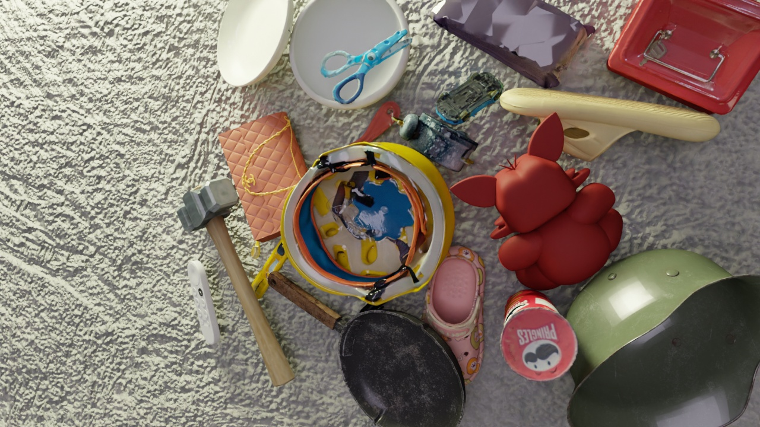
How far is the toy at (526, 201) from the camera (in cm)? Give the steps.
Opposite edges: (516, 157), (598, 271)
True span ≈ 17.5 cm
Span in pixels = sqrt((598 - 516)^2 + (271 - 157)^2) = 140 px
Focal length ≈ 540 px
Depth = focal length * true span / span in pixels = 540 * 17.5 / 140 = 67.5 cm
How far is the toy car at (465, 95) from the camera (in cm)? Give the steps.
Opposite edges: (439, 117), (498, 79)
True span ≈ 9.5 cm
Span in pixels = sqrt((498 - 439)^2 + (117 - 79)^2) = 70 px
Depth = focal length * true span / span in pixels = 540 * 9.5 / 70 = 73.3 cm
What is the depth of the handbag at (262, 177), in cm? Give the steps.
Opposite edges: (239, 126), (279, 236)
True span ≈ 17.5 cm
Span in pixels = sqrt((279 - 239)^2 + (236 - 126)^2) = 117 px
Depth = focal length * true span / span in pixels = 540 * 17.5 / 117 = 80.8 cm
